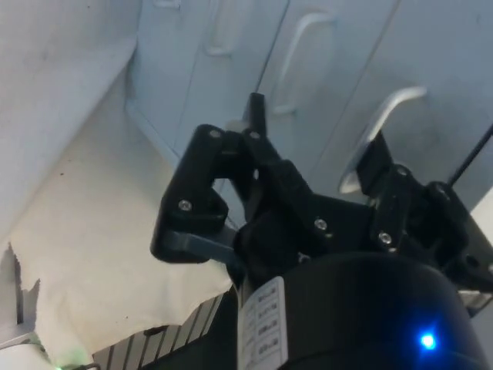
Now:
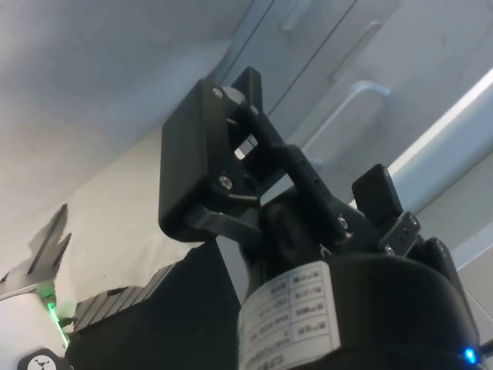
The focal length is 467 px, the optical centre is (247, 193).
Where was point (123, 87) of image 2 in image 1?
[3, 113]
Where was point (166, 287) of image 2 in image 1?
[221, 321]
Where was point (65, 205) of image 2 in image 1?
[10, 251]
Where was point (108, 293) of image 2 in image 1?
[146, 333]
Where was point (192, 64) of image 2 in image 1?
[87, 73]
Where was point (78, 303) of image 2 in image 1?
[109, 347]
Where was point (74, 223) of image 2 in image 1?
[39, 268]
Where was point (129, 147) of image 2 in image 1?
[42, 180]
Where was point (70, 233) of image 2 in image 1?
[39, 280]
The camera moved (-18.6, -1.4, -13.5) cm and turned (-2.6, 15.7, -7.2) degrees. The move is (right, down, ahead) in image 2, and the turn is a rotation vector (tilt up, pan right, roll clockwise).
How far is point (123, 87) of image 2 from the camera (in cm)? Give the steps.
In image 1: (3, 113)
Lens distortion: small
Without the rotation = (3, 113) rotated by (2.6, -15.7, 7.2) degrees = (-179, 25)
Parallax in x = -179 − 123 = -302 px
Pixels from centre = -179 − 247 = -426 px
Depth = (focal length × move right − pixels from centre × move ahead) ÷ parallax = (467 × (-18.6) − (-426) × (-13.5)) ÷ (-302) = (-8686.2 − 5751) ÷ (-302) = -14437.2 ÷ (-302) = 47.8 cm
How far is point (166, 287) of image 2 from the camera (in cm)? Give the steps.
In image 1: (221, 321)
Lens distortion: small
Without the rotation = (221, 321) rotated by (2.6, -15.7, 7.2) degrees = (73, 293)
Parallax in x = 73 − 166 = -93 px
Pixels from centre = 73 − 247 = -174 px
Depth = (focal length × move right − pixels from centre × move ahead) ÷ parallax = (467 × (-18.6) − (-174) × (-13.5)) ÷ (-93) = (-8686.2 − 2349) ÷ (-93) = -11035.2 ÷ (-93) = 118.7 cm
